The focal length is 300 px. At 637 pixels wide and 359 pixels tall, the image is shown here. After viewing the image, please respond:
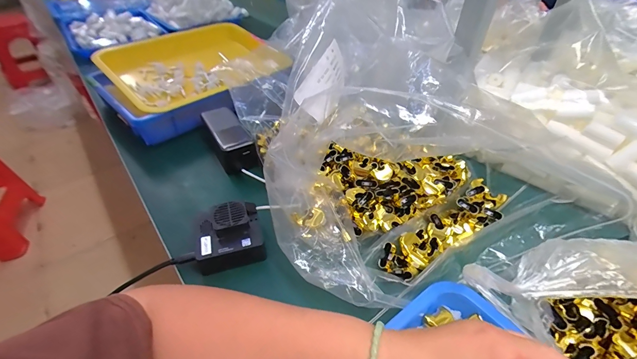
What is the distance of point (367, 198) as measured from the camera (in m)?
0.40

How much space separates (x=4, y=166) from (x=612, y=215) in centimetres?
190.0

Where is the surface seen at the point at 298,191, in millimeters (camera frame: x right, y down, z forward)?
(-26, 15, 393)

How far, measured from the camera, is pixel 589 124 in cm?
39.5

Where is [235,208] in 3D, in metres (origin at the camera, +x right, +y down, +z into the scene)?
(-0.102, 0.036, 0.373)

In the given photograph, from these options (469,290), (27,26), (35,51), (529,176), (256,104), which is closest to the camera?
(469,290)

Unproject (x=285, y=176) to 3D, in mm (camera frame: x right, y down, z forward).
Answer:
(-41, -4, 378)

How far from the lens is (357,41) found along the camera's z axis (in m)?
0.53

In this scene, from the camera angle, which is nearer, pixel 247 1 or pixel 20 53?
pixel 247 1

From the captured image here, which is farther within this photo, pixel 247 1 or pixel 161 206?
pixel 247 1

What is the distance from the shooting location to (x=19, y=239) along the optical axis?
1.19 meters

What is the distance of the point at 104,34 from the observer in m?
0.94

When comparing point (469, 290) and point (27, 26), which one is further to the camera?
point (27, 26)

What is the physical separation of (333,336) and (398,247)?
0.17m

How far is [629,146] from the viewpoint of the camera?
1.252 feet

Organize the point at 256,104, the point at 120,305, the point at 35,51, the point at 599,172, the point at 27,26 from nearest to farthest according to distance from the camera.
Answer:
the point at 120,305, the point at 599,172, the point at 256,104, the point at 27,26, the point at 35,51

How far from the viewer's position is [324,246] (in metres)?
0.33

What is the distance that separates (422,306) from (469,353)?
0.328 ft

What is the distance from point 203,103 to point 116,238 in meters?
0.99

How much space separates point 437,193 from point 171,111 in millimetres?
445

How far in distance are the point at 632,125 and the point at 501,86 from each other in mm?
161

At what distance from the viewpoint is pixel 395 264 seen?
1.188ft

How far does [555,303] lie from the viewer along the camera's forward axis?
30.2 centimetres
